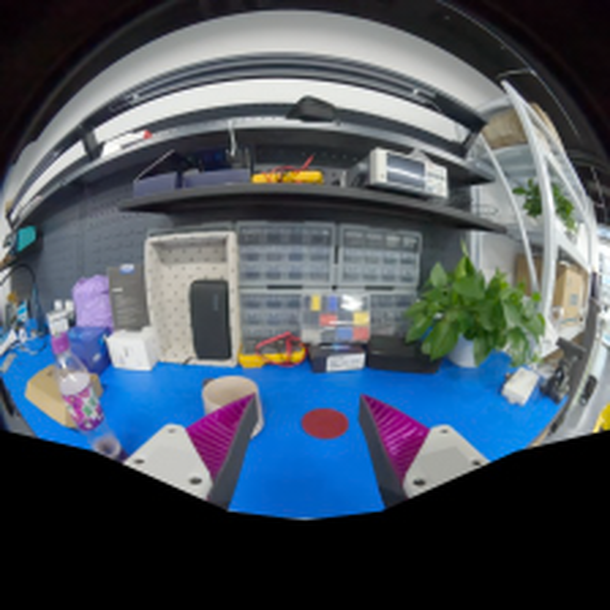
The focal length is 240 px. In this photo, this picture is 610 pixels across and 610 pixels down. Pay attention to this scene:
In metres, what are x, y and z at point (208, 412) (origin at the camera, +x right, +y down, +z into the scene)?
(-0.156, 0.174, 0.331)

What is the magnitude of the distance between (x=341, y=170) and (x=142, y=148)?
69.3cm

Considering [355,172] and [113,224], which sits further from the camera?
[113,224]

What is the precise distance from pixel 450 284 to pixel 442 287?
0.105 ft

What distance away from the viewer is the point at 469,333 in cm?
52.3

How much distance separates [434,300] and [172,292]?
70.4 cm

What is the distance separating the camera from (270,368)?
60.6 centimetres

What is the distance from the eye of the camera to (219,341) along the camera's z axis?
1.937 feet

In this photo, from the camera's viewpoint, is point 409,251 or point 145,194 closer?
point 145,194

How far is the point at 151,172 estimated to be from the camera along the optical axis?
0.481 metres

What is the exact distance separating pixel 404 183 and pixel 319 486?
590mm

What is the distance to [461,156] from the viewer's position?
0.710 metres

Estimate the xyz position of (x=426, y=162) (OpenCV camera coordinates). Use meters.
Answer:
(0.280, -0.331, 0.428)

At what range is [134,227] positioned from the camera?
706 mm

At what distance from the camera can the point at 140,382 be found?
1.538 ft

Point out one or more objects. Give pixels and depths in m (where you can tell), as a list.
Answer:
- blue table (300, 469): 0.300 m
- clear bottle (80, 398)
- green potted plant (480, 311): 0.439 m
- red round disc (325, 423): 0.408 m
- white box (129, 349): 0.504 m

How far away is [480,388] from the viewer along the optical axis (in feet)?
1.531

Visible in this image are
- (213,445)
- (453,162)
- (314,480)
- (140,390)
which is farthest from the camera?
(453,162)
